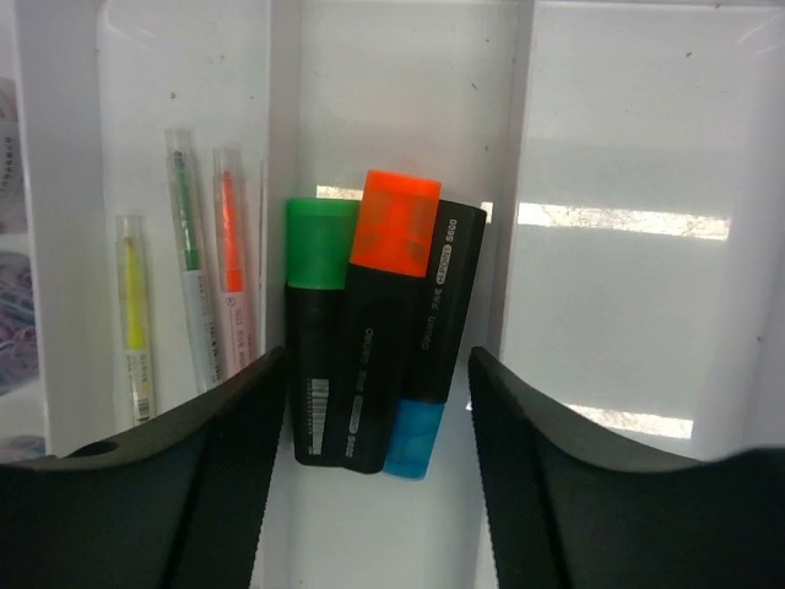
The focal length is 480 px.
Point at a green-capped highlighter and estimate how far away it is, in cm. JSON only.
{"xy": [320, 223], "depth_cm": 16.9}
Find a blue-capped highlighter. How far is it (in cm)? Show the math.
Location: (459, 227)
Endpoints: (406, 478), (464, 205)
Apparent size = √((464 - 406)² + (478 - 205)²) = 279 px
True size ≈ 10.4 cm
Depth = focal length · true size / apparent size = 480 · 10.4 / 279 = 17.9 cm
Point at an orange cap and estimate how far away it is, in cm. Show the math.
Location: (399, 205)
Endpoints: (387, 270), (404, 176)
Apparent size = √((404 - 387)² + (270 - 176)²) = 96 px
True size ≈ 3.2 cm
Depth = focal length · true size / apparent size = 480 · 3.2 / 96 = 16.0 cm
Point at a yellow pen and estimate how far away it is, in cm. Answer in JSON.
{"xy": [131, 273], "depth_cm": 18.9}
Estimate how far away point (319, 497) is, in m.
0.206
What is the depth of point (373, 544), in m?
0.207
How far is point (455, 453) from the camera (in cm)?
19.5
